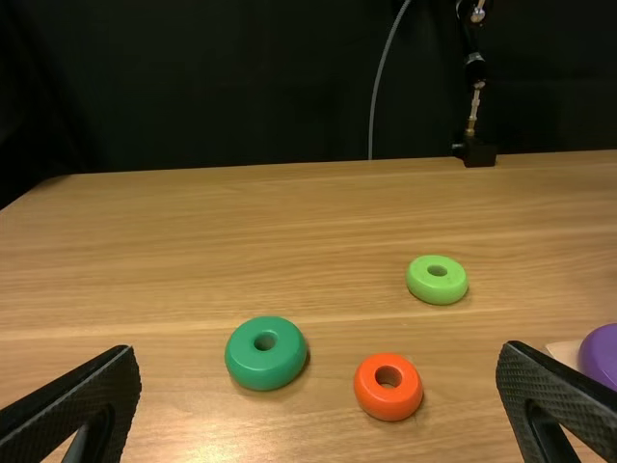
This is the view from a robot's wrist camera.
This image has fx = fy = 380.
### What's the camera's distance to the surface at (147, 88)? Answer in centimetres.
64.9

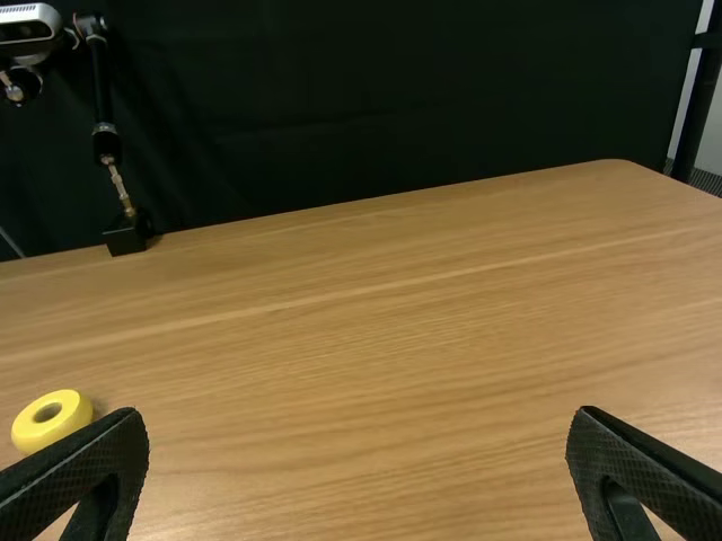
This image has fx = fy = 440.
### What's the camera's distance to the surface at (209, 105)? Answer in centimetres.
67.1

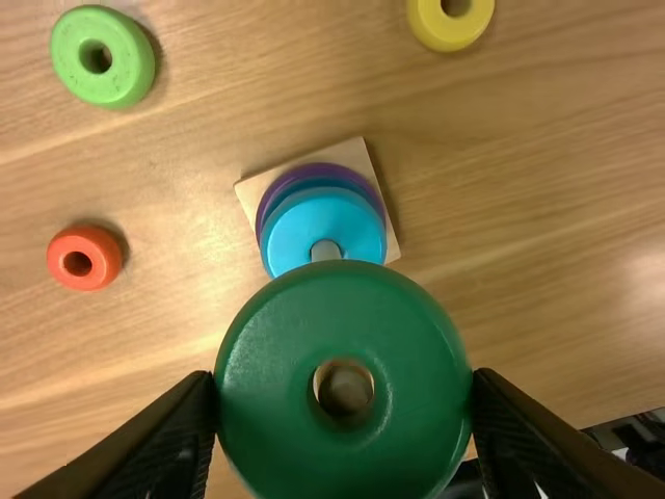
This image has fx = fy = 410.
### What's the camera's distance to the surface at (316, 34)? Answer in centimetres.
24.0

